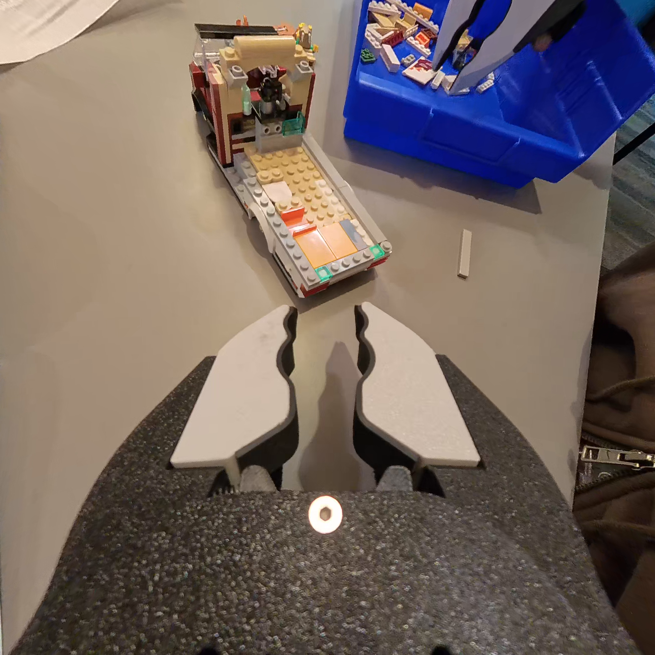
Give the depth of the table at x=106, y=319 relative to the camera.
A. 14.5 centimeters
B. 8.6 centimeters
A
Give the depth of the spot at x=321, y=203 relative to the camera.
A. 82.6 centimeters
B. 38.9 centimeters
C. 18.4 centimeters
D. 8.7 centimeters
C
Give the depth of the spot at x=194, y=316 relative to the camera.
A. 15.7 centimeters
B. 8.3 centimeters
A
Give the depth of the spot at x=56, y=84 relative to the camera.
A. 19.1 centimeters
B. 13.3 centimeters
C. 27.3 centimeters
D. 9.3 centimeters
A
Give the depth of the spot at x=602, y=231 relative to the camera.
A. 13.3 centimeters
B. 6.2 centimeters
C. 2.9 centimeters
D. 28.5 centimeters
D
